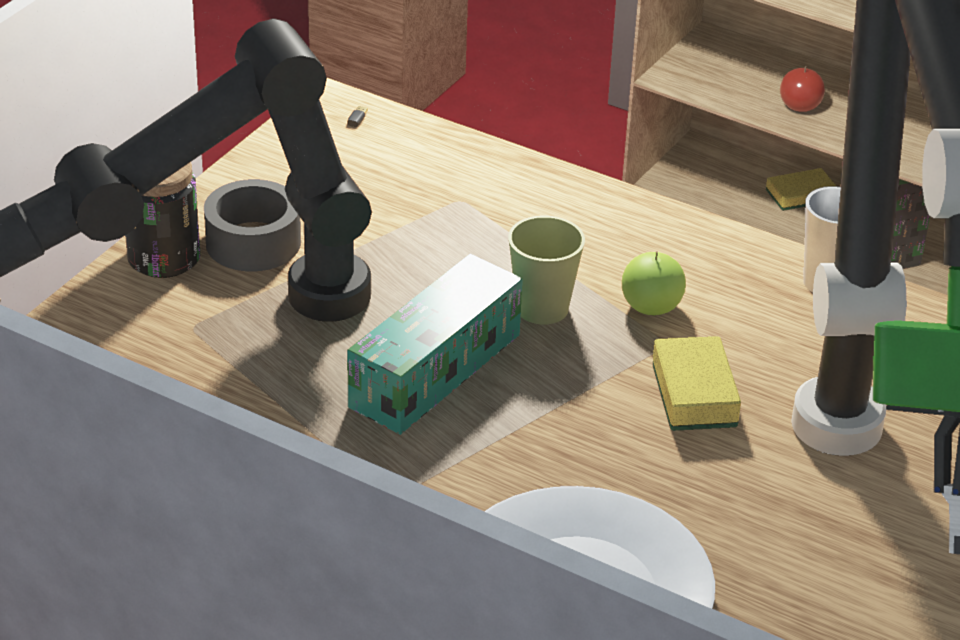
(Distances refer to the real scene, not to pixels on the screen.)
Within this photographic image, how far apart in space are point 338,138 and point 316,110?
0.411 meters

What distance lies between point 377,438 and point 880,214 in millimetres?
523

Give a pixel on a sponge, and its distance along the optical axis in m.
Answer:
(696, 383), 2.096 m

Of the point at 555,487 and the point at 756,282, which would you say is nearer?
the point at 555,487

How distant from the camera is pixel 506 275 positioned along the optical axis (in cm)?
215.4

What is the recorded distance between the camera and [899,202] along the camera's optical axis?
3379mm

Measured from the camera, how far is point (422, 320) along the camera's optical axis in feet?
6.868

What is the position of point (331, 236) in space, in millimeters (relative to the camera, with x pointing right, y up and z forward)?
(-148, 83, 2142)

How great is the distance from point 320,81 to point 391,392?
0.303 m

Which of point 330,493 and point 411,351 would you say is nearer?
point 330,493

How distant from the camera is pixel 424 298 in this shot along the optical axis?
6.958 ft

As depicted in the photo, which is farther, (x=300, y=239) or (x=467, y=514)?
(x=300, y=239)

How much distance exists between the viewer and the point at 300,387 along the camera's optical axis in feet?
6.967

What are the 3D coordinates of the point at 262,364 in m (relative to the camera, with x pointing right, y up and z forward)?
(-0.218, -0.045, 2.150)

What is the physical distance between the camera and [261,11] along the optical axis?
406.4cm

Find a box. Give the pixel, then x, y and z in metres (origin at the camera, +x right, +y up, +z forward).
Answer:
(433,343), at (-0.045, -0.023, 2.066)

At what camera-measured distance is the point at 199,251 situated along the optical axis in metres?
2.272

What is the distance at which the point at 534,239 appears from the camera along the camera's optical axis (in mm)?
2218

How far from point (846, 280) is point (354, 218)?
0.497 m
